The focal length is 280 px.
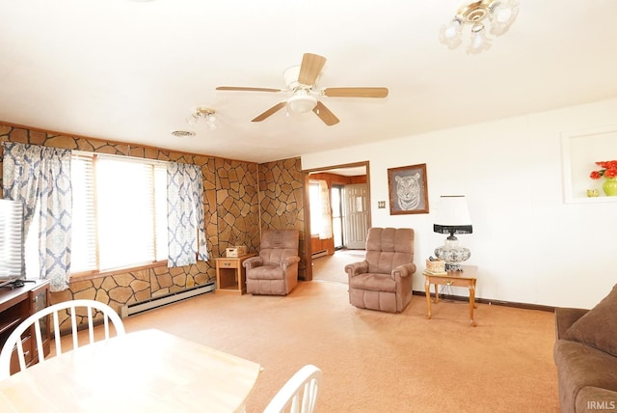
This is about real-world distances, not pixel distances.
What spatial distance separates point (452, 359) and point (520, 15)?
8.30 feet

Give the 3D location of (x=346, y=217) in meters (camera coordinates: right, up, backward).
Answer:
(1.22, -0.35, -9.04)

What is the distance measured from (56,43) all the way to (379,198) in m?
4.06

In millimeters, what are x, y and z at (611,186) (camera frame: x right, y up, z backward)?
(3337, 217, -3113)

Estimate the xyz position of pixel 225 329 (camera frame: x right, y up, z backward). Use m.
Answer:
(-0.96, -1.42, -3.26)

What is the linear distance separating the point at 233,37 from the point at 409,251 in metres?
3.34

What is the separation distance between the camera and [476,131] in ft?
12.5

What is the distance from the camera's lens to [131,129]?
3.40 m

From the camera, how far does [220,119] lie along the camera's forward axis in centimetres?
315

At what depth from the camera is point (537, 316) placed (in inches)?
128

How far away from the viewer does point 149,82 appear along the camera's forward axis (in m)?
2.24

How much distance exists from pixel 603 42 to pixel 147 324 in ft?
16.6

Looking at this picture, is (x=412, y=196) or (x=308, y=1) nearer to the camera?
(x=308, y=1)

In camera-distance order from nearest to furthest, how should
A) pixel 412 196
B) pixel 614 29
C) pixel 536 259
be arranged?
pixel 614 29, pixel 536 259, pixel 412 196

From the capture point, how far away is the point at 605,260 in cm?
313

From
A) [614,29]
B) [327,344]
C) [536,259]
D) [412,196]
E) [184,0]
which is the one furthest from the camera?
[412,196]

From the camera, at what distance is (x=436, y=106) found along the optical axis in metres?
3.05

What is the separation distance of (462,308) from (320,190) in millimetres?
4983

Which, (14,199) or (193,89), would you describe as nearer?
(193,89)

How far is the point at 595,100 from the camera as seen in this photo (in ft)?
10.2

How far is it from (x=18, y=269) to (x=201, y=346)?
105 inches

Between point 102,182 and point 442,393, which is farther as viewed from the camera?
point 102,182

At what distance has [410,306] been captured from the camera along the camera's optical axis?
12.4ft
